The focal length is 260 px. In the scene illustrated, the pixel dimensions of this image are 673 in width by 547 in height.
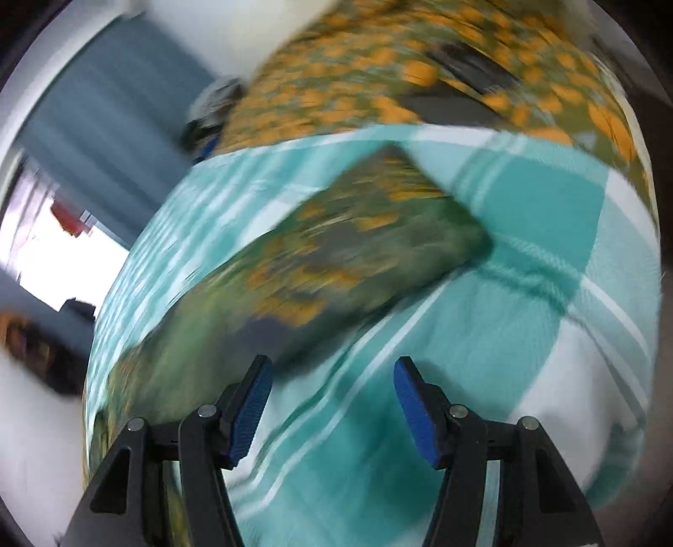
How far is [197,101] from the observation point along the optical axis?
4.869ft

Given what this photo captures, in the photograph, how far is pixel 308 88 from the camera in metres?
0.413

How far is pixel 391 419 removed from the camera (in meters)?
0.109

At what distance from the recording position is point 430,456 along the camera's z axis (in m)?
0.062

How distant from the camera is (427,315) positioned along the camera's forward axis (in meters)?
0.121

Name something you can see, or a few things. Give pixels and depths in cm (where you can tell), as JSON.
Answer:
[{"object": "orange-dotted blanket", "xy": [378, 75], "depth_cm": 29.8}, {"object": "jacket sleeve", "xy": [358, 244]}]

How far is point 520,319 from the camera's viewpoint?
9.2cm

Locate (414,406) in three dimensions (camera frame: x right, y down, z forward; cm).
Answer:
(2.9, 4.2, 8.4)

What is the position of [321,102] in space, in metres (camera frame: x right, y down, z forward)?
(-0.026, -0.343, 0.379)

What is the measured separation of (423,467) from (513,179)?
0.522 ft

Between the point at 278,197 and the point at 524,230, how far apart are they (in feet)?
0.953

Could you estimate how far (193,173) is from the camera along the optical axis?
3.686 ft

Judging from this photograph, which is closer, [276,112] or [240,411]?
[240,411]

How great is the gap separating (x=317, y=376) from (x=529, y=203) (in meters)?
0.154

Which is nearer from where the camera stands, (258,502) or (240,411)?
(240,411)

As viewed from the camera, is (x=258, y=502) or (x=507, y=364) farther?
(x=258, y=502)

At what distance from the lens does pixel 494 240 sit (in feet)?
0.364

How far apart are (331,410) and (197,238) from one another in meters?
0.489
